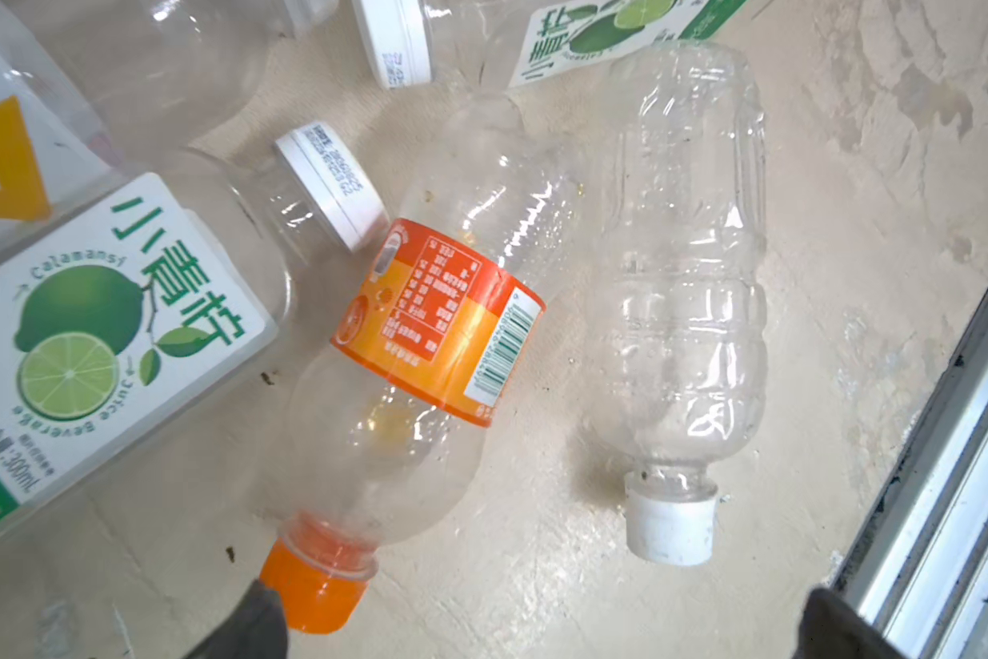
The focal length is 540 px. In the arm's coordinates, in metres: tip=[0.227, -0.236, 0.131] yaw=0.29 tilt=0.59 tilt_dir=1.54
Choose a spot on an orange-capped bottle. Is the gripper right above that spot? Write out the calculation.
Orange-capped bottle: at (418, 355)
Where the gripper would land: (486, 475)
Gap right in the image ≈ -0.025 m
Gap up in the image ≈ 0.043 m
Image right, in the arm's axes = (cos(yaw), sin(yaw)) = (cos(0.29), sin(0.29)) = (0.958, 0.286)
Image up, in the arm's axes = (-sin(yaw), cos(yaw)) = (-0.286, 0.958)
Move = gap right × image right + gap up × image up = -0.025 × (0.958, 0.286) + 0.043 × (-0.286, 0.958) = (-0.036, 0.034) m
Target = tip + move = (0.227, -0.236) + (-0.036, 0.034) = (0.191, -0.202) m
Distance to move = √((-0.036)² + 0.034²) = 0.050 m
Lined up (within 0.02 m)? 0.050 ≥ 0.02, so no
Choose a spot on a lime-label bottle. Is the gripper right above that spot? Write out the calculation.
Lime-label bottle: at (54, 355)
Where the gripper would land: (486, 475)
Gap right in the image ≈ -0.122 m
Gap up in the image ≈ 0.044 m
Image right, in the arm's axes = (cos(yaw), sin(yaw)) = (cos(0.29), sin(0.29)) = (0.958, 0.286)
Image up, in the arm's axes = (-sin(yaw), cos(yaw)) = (-0.286, 0.958)
Move = gap right × image right + gap up × image up = -0.122 × (0.958, 0.286) + 0.044 × (-0.286, 0.958) = (-0.129, 0.007) m
Target = tip + move = (0.227, -0.236) + (-0.129, 0.007) = (0.098, -0.229) m
Distance to move = √((-0.129)² + 0.007²) = 0.129 m
Lined up (within 0.02 m)? 0.129 ≥ 0.02, so no
